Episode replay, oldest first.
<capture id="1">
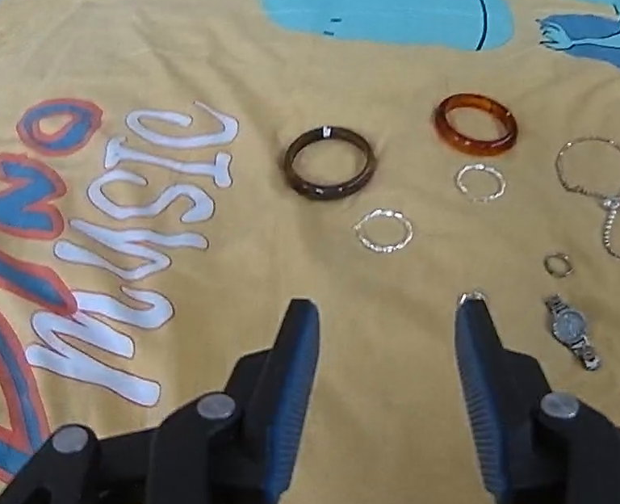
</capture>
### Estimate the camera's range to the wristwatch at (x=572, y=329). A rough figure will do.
29cm

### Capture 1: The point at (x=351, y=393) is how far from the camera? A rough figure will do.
28cm

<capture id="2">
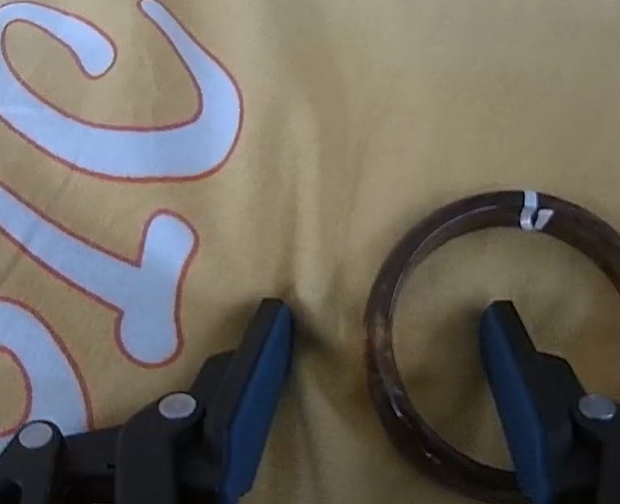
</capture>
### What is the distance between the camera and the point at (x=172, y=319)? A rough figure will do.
10cm

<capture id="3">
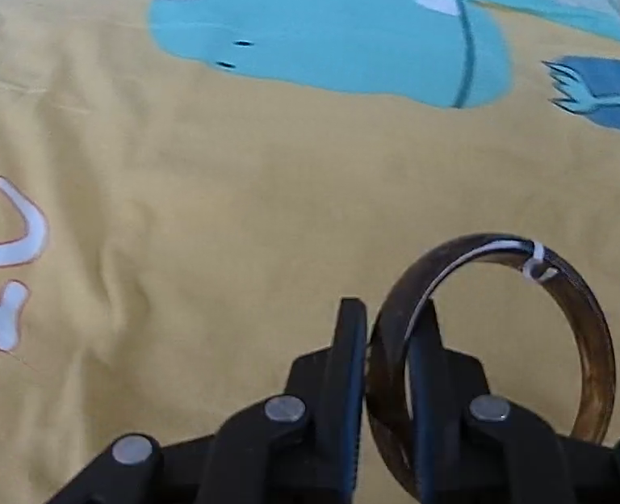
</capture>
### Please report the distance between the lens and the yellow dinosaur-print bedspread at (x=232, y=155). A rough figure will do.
28cm

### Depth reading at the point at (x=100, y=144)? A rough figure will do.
29cm

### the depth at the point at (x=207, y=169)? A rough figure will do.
28cm

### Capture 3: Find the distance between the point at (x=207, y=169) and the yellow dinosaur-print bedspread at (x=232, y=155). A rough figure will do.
2cm

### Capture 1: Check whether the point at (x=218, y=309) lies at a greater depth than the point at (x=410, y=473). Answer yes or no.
yes

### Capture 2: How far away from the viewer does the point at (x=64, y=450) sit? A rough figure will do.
8cm

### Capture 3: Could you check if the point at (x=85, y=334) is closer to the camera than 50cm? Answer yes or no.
yes

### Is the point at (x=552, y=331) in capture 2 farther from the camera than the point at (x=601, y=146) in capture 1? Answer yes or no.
no

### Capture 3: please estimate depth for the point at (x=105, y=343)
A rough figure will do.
21cm

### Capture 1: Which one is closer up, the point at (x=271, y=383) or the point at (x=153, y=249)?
the point at (x=271, y=383)

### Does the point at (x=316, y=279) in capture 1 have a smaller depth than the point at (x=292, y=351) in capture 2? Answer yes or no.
no

